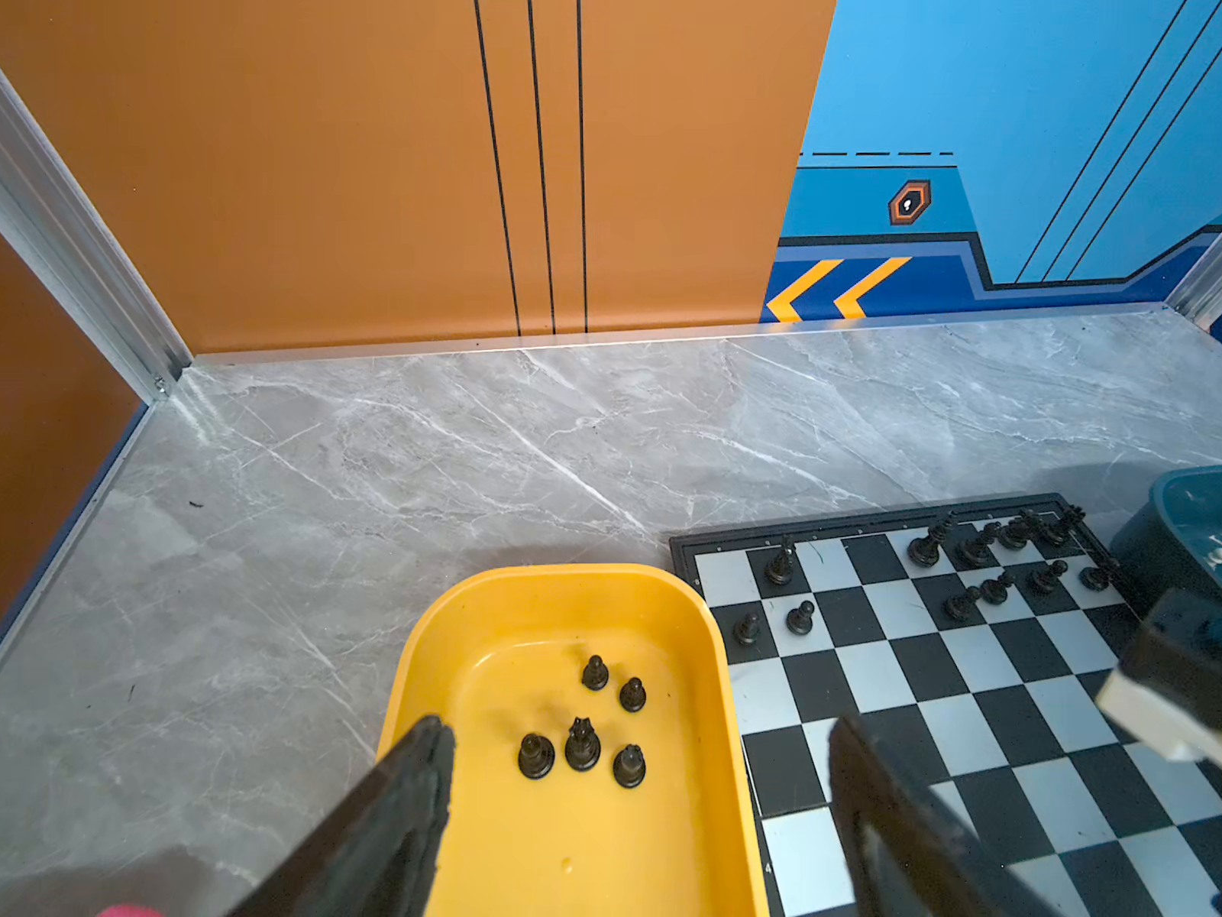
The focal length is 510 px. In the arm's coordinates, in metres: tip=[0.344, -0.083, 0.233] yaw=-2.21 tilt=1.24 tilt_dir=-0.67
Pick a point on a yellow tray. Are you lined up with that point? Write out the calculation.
Yellow tray: pixel (575, 845)
Going straight down, the gripper lands at: (605, 895)
Offset right in the image ≈ -0.017 m
Offset up in the image ≈ 0.019 m
Image right, in the arm's axes = (cos(yaw), sin(yaw)) = (cos(-2.21), sin(-2.21)) = (-0.597, -0.803)
Image up, in the arm's axes = (-sin(yaw), cos(yaw)) = (0.803, -0.597)
Move = offset right * image right + offset up * image up = -0.017 * (-0.597, -0.803) + 0.019 * (0.803, -0.597) = (0.025, 0.002) m
Target = tip + move = (0.344, -0.083) + (0.025, 0.002) = (0.369, -0.081) m
Length of the move = sqrt(0.025^2 + 0.002^2) = 0.025 m
Lined up (within 0.02 m)? 0.025 >= 0.02, so no
